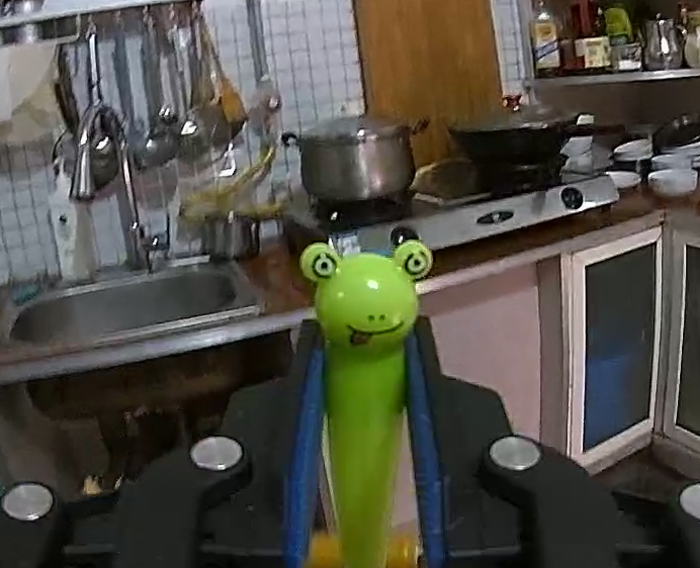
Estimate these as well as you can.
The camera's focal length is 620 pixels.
- Need depth of the frog-handled fork seen at (363, 419) from the camera. (Unit: m)
- The depth of the frog-handled fork seen at (363, 419) is 0.12 m.
- How far is the frog-handled fork seen at (363, 419) located from pixel (427, 418)? (Unit: m)
- The 3D distance between the frog-handled fork seen at (363, 419) and pixel (427, 418) comes to 0.02 m.
- Camera-wise, pixel (637, 136) or pixel (576, 434), which is closer?
- In this photo, of pixel (637, 136) and pixel (576, 434), the one closer to the camera is pixel (576, 434).
- In this photo, does pixel (489, 11) lie less than 0.7 m from the point the shot was taken from? Reply YES or NO.
- NO
- As seen in the photo, which lies farther from the camera: pixel (271, 473) or pixel (24, 42)?
- As for pixel (271, 473) and pixel (24, 42), the farther away is pixel (24, 42).
- So how far away from us is pixel (427, 418) in this picture? (Unit: m)
- The camera sees pixel (427, 418) at a depth of 0.09 m.
